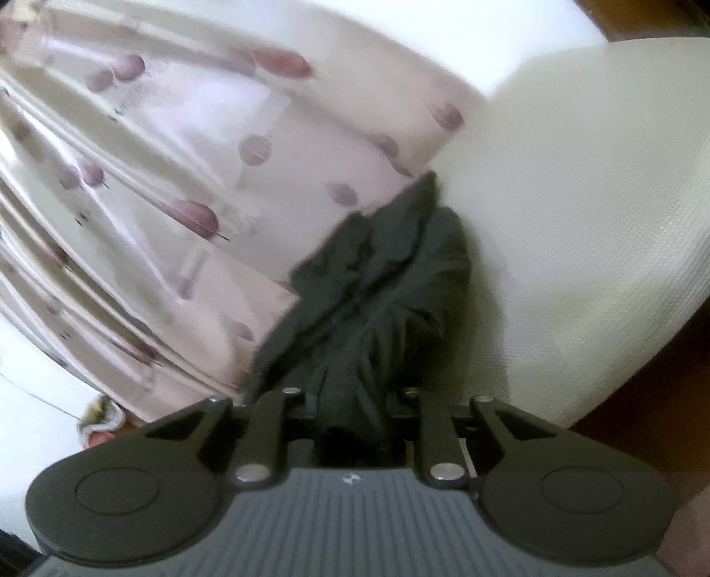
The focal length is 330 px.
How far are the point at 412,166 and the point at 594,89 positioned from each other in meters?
0.46

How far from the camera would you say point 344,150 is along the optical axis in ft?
2.21

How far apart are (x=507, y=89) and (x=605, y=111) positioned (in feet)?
1.30

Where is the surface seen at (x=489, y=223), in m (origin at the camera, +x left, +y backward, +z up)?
(-0.132, -0.306, 0.080)

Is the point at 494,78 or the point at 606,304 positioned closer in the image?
the point at 606,304

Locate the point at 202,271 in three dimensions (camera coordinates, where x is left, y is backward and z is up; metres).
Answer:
(0.443, -0.867, 0.092)

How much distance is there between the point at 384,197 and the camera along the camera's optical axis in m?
0.74

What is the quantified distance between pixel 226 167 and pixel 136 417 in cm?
104.4

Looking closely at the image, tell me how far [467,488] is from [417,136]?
705 millimetres

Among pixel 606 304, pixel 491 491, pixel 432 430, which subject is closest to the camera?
pixel 491 491

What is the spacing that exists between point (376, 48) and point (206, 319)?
0.86 metres

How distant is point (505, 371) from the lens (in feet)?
0.63

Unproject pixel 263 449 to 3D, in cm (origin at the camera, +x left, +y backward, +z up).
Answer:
(2.0, -6.4, -3.1)

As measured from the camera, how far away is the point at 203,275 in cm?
87.4

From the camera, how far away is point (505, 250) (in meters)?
0.26

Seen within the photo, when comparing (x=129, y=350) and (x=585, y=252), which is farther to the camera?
(x=129, y=350)

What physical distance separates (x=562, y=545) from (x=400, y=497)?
30 mm

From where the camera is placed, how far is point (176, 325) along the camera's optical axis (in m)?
0.91

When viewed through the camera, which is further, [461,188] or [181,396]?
[181,396]

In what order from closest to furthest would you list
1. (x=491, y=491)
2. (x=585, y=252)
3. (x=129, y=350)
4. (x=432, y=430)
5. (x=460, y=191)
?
(x=491, y=491) < (x=432, y=430) < (x=585, y=252) < (x=460, y=191) < (x=129, y=350)

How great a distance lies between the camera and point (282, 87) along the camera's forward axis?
54.8 cm

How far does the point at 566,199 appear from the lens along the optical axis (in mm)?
218

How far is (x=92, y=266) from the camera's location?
0.76 meters
